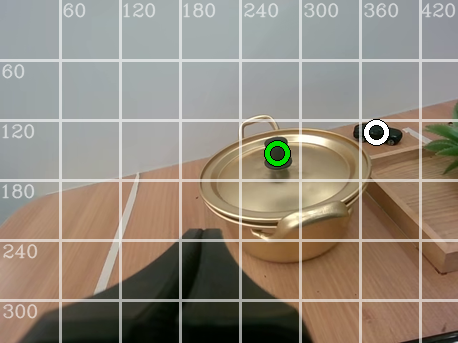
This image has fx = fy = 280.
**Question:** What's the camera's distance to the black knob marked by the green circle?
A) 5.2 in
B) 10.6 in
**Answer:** B

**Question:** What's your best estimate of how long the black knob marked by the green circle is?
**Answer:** 1.3 in

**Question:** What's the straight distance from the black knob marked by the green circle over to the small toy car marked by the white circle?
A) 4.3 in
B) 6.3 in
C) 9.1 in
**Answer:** C

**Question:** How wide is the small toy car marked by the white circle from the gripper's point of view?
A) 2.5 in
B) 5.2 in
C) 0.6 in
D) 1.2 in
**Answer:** D

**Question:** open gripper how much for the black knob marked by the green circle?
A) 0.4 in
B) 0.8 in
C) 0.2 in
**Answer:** B

